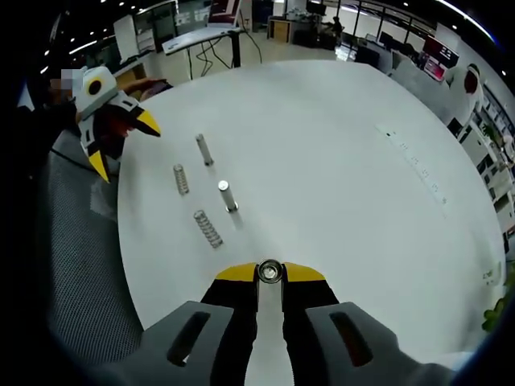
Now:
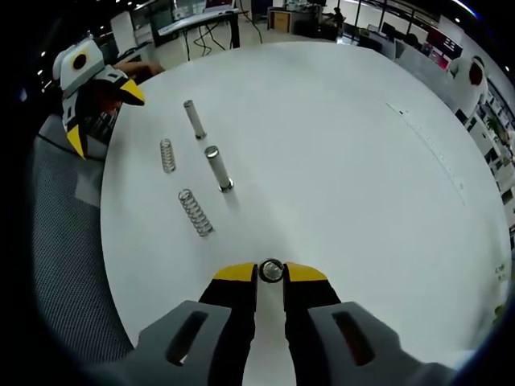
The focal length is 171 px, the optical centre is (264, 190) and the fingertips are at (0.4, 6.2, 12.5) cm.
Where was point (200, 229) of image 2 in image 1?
[213, 242]
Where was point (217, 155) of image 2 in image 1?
[227, 189]
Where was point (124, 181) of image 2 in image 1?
[140, 198]
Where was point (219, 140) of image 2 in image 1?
[225, 164]
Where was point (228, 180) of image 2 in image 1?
[234, 203]
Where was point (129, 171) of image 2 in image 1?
[144, 189]
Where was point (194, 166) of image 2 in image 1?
[204, 188]
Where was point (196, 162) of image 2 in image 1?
[206, 186]
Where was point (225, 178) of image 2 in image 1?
[232, 202]
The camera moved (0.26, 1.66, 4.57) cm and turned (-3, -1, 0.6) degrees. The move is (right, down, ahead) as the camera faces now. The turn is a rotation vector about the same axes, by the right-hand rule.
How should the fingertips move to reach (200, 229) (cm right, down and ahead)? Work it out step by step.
In image 1: (213, 242)
Lens distortion: small
Without the rotation = (213, 242) rotated by (3, 1, -0.6) degrees = (217, 233)
Shift in x = 217 − 200 = 17 px
Pixels from centre = 217 − 264 = -47 px
Depth = (focal length × move right − pixels from centre × move ahead) ÷ shift = (171 × 0.26 − (-47) × 4.57) ÷ 17 = (44.46 − (-214.79)) ÷ 17 = 259.25 ÷ 17 = 15.2 cm
Right of the camera ≈ -6.1 cm
Down from the camera ≈ 3.7 cm
From the fingertips = (right, down, depth) − fingertips = (-6.1, 3.7, 15.2) − (0.4, 6.2, 12.5) = (-6.5, -2.5, 2.7) cm
Is that point where the fingertips would close? no
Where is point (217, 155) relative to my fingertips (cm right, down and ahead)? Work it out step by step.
In image 1: (227, 189)
Lens distortion: too large to triangulate
Depth ≈ 13.3 cm
Right of the camera ≈ -3.8 cm
Down from the camera ≈ -2.9 cm
From the fingertips = (right, down, depth) − fingertips = (-3.8, -2.9, 13.3) − (0.4, 6.2, 12.5) = (-4.2, -9.1, 0.8) cm
Is that point where the fingertips would close? no
